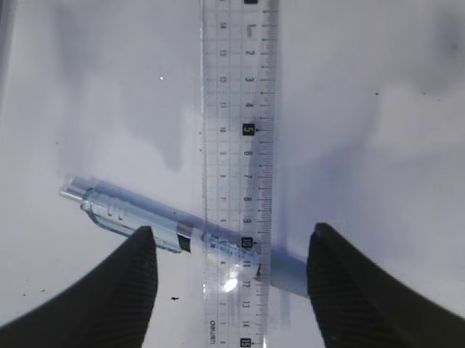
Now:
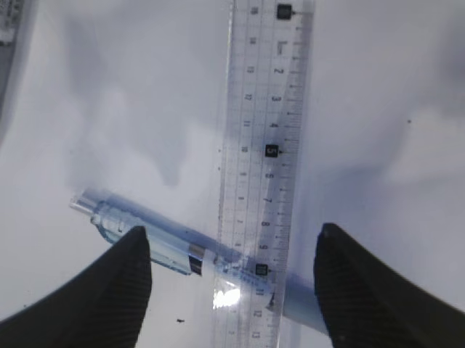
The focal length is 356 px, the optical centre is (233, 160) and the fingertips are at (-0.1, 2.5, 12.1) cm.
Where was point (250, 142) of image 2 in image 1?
[227, 122]
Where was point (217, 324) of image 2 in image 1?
[209, 297]
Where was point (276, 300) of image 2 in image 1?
[263, 270]
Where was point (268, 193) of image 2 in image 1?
[248, 169]
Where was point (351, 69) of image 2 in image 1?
[319, 47]
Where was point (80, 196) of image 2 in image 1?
[69, 185]
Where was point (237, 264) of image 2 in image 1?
[224, 239]
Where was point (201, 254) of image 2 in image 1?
[189, 232]
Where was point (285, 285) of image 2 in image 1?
[270, 255]
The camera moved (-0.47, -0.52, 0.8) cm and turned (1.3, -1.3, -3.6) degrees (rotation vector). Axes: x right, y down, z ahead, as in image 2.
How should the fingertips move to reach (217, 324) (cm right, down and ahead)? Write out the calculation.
Same point in image 1: (209, 297)
Lens distortion: small, but the point shifts too little to triangulate reliably
Depth by eye ≈ 15.6 cm
Right of the camera = (x − centre x) × depth / focal length = (217 − 233) × 15.6 / 356 = -0.7 cm
Down from the camera = (y − centre y) × depth / focal length = (324 − 160) × 15.6 / 356 = 7.2 cm
Offset = (right, down, depth) − fingertips = (-0.7, 7.2, 15.6) − (-0.1, 2.5, 12.1) = (-0.6, 4.7, 3.5) cm
If I closed now, would that point be between the fingertips? no
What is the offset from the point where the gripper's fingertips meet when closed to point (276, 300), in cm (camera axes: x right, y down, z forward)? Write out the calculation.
Same point in image 1: (263, 270)
Lens distortion: small
Without the rotation = (263, 270) rotated by (-1.3, 1.3, 3.6) degrees = (264, 281)
Disparity in y = 281 − 300 = -19 px
Pixels from centre = 281 − 160 = 121 px
Depth = (focal length × move down − pixels from centre × move ahead) / disparity = (356 × (-0.52) − 121 × 0.8) / (-19) = (-185.12 − 96.8) / (-19) = -281.92 / (-19) = 14.8 cm
Right of the camera = (x − centre x) × depth / focal length = (276 − 233) × 14.8 / 356 = 1.8 cm
Down from the camera = (y − centre y) × depth / focal length = (300 − 160) × 14.8 / 356 = 5.8 cm
Offset = (right, down, depth) − fingertips = (1.8, 5.8, 14.8) − (-0.1, 2.5, 12.1) = (1.9, 3.3, 2.7) cm
If I closed now, would that point be between the fingertips? no
